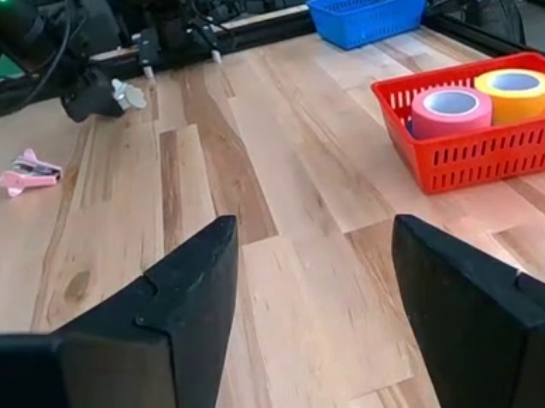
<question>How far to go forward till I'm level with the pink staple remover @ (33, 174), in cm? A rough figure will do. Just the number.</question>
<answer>34</answer>
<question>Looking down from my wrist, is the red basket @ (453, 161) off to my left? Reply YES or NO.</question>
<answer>NO</answer>
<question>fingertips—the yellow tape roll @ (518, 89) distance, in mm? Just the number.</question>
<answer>331</answer>
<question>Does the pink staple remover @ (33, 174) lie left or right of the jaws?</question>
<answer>left</answer>
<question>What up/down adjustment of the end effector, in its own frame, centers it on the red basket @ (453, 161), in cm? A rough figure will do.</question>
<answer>7 down</answer>
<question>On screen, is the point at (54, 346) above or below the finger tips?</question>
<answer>below</answer>
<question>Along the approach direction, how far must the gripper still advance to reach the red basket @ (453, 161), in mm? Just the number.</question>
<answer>219</answer>
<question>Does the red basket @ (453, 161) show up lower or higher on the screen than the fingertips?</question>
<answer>higher</answer>
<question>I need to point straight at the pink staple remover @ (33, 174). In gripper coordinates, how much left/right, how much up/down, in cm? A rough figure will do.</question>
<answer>26 left, 13 down</answer>
